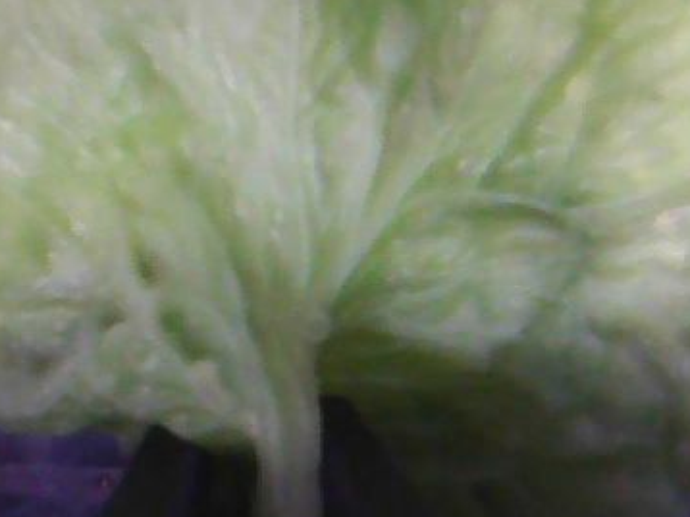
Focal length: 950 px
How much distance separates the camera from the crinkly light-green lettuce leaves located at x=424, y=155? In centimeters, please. 10.6
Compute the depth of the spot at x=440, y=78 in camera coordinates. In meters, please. 0.105
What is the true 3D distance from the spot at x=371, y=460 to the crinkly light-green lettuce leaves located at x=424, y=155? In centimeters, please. 3.3
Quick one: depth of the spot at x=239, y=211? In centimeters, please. 10.3
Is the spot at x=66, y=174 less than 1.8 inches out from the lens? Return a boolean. false
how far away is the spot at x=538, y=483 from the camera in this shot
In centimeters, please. 11.2
